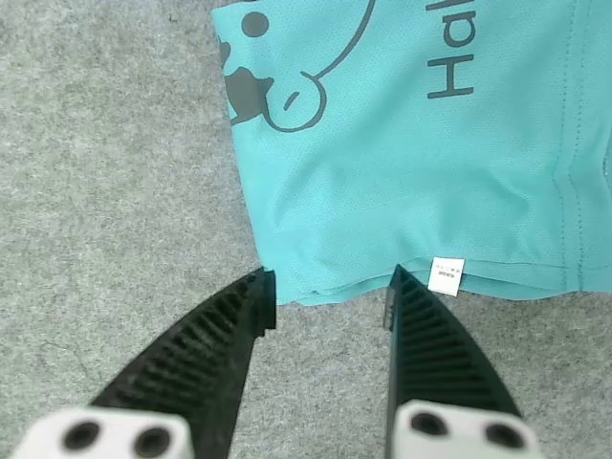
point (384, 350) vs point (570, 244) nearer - Point (570, 244).
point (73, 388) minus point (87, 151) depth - 4.5 centimetres.
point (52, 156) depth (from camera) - 21.6 centimetres.
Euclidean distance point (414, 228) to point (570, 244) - 6.3 centimetres.
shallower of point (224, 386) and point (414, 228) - Point (224, 386).
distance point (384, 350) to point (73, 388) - 18.5 centimetres.
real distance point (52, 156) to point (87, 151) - 1.8 centimetres.
